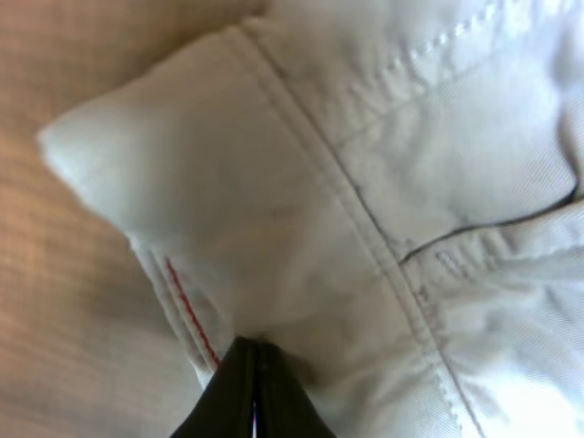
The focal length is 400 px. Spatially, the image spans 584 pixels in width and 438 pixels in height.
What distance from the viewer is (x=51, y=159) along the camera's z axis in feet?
0.28

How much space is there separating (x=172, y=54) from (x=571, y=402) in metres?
0.13

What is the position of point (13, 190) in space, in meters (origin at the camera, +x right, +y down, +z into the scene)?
(-0.067, -0.007, 0.089)

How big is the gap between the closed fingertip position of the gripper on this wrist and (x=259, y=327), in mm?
8

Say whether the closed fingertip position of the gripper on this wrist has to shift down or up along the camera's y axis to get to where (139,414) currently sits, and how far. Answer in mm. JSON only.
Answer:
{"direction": "down", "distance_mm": 19}

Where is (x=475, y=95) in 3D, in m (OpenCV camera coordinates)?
(0.038, -0.026, 0.086)

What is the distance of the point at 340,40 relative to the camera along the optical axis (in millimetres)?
82

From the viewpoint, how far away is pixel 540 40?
0.273 feet

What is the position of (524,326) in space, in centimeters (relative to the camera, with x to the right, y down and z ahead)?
(5.5, 2.6, 9.8)

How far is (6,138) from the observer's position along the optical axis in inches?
3.41

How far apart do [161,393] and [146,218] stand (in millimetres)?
48

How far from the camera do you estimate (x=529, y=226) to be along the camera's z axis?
9.2 cm

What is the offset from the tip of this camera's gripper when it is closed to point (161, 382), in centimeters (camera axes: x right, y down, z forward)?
(-2.6, 0.9, 0.6)

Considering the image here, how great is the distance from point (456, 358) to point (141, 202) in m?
0.09

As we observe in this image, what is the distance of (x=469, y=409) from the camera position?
103 mm

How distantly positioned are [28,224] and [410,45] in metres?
0.10

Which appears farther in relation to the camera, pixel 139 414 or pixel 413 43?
pixel 139 414

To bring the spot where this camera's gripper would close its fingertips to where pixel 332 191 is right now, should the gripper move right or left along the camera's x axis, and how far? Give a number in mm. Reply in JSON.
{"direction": "right", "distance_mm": 18}

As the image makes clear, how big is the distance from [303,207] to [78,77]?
0.06m

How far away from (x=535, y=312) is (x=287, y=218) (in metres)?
0.06

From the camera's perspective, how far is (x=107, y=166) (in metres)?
0.09

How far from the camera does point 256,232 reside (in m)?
0.09

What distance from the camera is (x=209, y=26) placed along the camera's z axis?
82 mm
